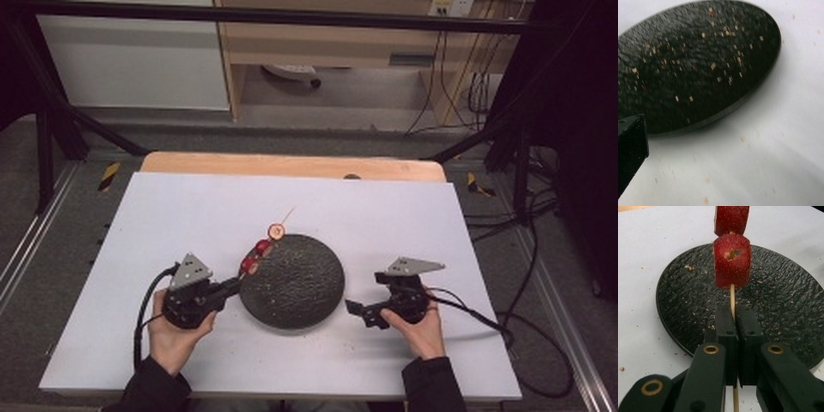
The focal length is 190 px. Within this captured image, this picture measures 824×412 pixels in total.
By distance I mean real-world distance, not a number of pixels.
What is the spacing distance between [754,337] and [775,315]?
0.16 m

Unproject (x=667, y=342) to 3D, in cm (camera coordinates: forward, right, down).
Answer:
(19.1, -5.6, 3.4)

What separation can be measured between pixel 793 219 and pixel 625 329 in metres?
0.42

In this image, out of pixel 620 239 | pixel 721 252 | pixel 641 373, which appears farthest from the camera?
pixel 620 239

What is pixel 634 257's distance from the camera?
267mm

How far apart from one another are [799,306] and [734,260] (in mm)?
168

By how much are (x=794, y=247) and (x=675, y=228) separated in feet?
0.72

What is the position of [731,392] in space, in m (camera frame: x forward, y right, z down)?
(0.169, 0.010, 0.076)

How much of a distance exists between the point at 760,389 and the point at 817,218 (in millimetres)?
500

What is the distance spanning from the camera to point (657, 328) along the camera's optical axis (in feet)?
0.66

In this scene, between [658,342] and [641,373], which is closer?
[641,373]

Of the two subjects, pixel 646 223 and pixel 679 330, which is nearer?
pixel 679 330

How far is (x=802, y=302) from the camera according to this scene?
0.784 ft

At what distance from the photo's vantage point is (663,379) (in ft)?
0.20

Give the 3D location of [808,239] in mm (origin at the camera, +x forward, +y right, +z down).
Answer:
(378, 175, -138)

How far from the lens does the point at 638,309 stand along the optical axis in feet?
0.69

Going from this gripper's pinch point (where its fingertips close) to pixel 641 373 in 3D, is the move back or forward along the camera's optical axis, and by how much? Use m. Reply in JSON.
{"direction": "forward", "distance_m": 0.054}

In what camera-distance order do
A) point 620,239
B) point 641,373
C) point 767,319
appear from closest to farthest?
point 641,373 < point 767,319 < point 620,239

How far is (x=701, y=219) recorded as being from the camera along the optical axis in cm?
37.1

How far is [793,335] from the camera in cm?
20.6

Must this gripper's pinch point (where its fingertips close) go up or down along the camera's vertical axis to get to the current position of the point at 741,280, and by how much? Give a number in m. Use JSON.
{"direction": "up", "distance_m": 0.023}

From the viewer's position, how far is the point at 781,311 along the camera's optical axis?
0.23 metres

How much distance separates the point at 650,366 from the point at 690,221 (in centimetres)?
29.1

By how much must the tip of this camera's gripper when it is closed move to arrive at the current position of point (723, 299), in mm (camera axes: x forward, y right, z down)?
(116, -1, -20)

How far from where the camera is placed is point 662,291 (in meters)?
0.20

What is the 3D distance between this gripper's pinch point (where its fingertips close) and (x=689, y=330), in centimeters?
8.0

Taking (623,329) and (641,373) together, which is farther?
(623,329)
